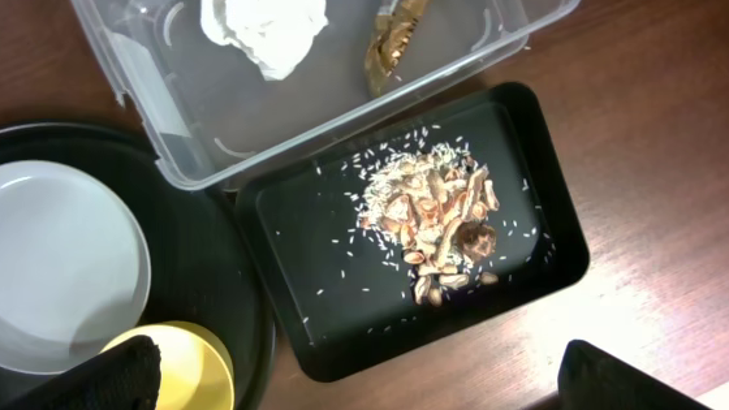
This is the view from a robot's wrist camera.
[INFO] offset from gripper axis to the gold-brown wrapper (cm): 2 right and 4 up
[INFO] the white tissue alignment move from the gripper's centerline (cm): 7 left and 7 up
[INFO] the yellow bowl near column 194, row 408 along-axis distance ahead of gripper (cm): 20
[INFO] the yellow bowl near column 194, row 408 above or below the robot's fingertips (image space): below
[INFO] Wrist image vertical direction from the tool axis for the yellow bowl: down
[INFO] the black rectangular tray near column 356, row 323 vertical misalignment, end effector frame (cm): 19 down
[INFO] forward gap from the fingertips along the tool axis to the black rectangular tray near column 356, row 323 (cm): 25
